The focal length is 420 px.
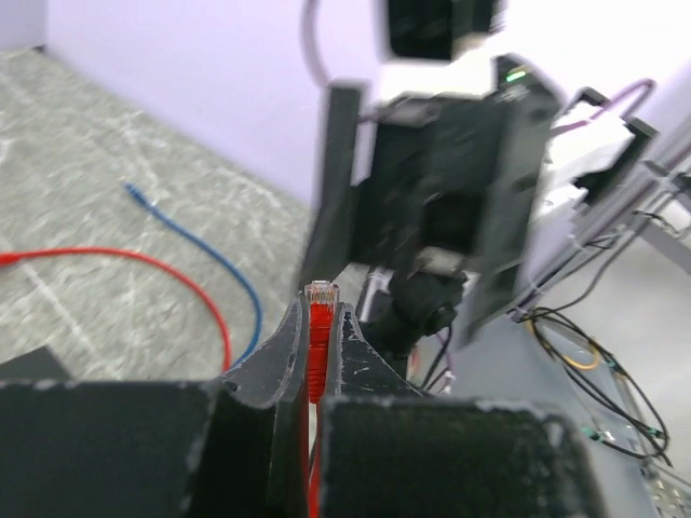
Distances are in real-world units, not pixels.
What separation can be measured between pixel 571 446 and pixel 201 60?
0.821 metres

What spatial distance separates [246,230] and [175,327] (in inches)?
8.66

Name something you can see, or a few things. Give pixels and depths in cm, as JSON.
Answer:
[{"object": "red plug", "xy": [321, 311], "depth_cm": 13.2}]

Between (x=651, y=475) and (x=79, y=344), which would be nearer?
(x=79, y=344)

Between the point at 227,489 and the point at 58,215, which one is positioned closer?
the point at 227,489

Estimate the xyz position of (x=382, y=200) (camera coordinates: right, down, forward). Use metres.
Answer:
(0.022, -0.035, 0.238)

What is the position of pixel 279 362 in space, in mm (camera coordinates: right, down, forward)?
(-14, 22, 91)

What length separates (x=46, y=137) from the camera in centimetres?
58.0

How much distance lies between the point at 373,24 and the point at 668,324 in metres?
0.864

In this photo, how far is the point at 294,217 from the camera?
726 mm

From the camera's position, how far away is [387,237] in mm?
240

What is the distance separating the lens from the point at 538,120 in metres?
0.195

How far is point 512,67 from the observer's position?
0.263 m

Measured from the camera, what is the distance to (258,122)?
0.759 metres

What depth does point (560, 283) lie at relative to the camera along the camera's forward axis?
84.8 centimetres

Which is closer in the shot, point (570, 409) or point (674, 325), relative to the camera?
point (570, 409)

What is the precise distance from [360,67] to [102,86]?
462 millimetres

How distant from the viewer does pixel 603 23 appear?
60.4 cm
